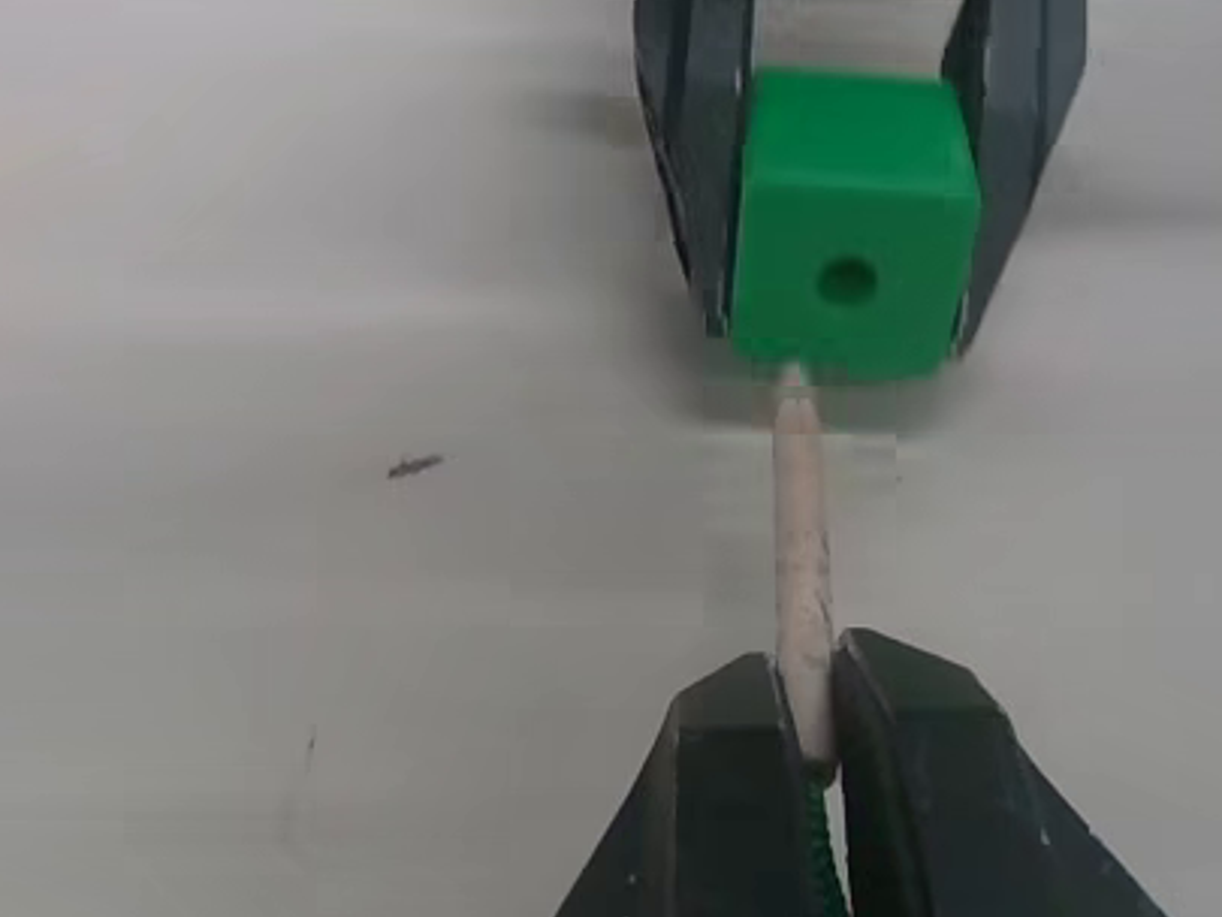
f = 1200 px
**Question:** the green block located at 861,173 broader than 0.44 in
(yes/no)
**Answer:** Yes.

